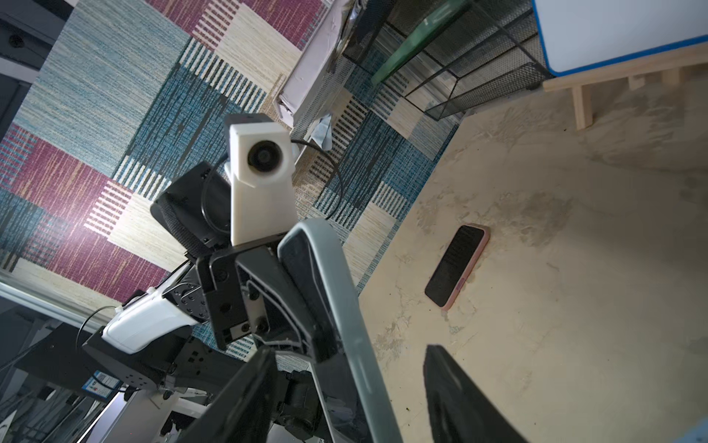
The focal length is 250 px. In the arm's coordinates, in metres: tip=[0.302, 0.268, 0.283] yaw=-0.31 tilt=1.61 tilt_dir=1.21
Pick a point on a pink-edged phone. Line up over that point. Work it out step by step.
Pink-edged phone: at (470, 239)
Where the gripper would land: below the image
Error right in the image ≈ 0.031 m
Error up in the image ≈ 0.341 m
Image right, in the arm's axes = (cos(yaw), sin(yaw)) = (cos(-0.31), sin(-0.31)) = (0.952, -0.305)
Image up, in the arm's axes = (-sin(yaw), cos(yaw)) = (0.305, 0.952)
Move = error right × image right + error up × image up = 0.031 × (0.952, -0.305) + 0.341 × (0.305, 0.952) = (0.134, 0.315) m
Goal = tip + move = (0.302, 0.268) + (0.134, 0.315) = (0.436, 0.583) m
Distance to move = √(0.134² + 0.315²) = 0.342 m
Lined up already (within 0.02 m)? 0.342 ≥ 0.02, so no
